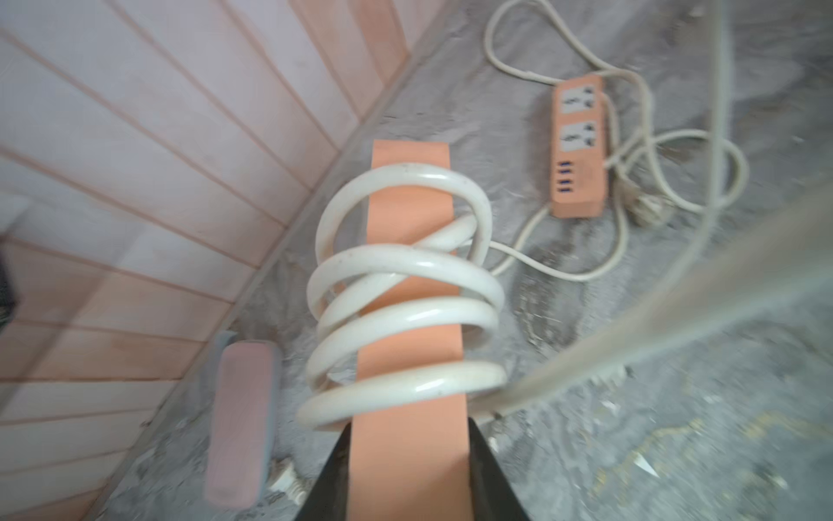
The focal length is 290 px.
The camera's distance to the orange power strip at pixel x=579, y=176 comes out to 310 millimetres.
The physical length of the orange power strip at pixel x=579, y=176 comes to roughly 162 millimetres.
